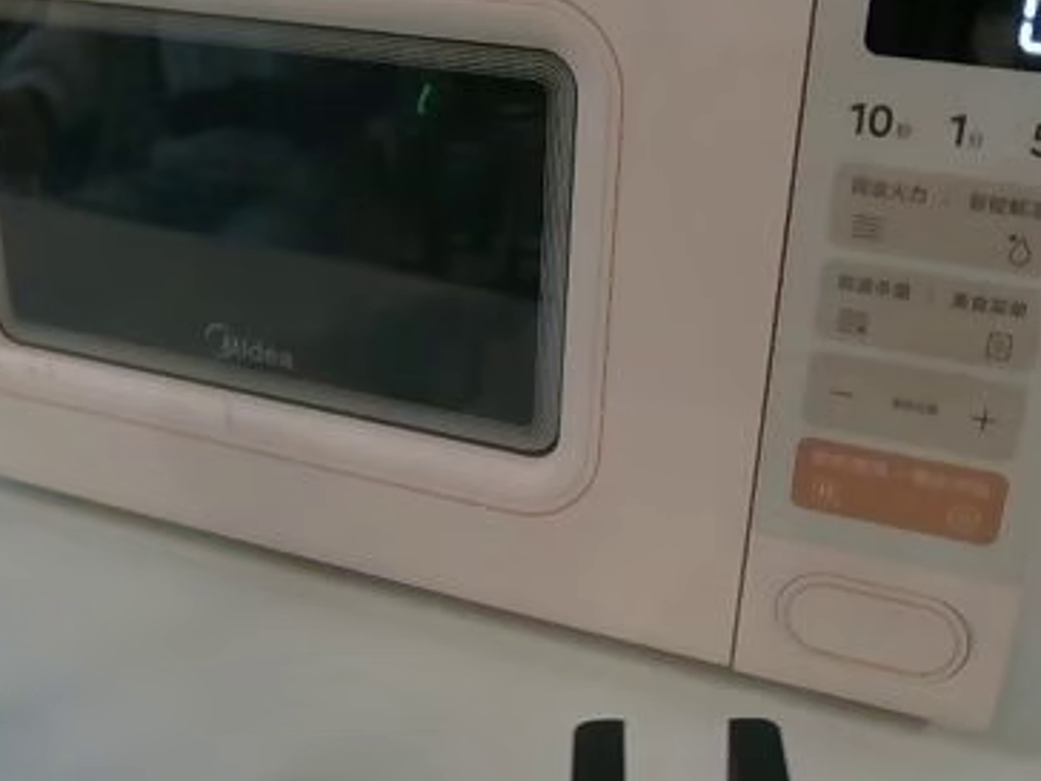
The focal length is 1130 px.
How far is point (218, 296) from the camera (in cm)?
37.6
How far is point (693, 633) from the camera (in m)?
0.359
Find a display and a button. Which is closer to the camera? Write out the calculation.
Display: at (1019, 18), depth ≈ 26.7 cm
Button: at (899, 633), depth ≈ 33.4 cm
Depths: 26.7 < 33.4
Closer: display
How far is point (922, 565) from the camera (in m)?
0.324
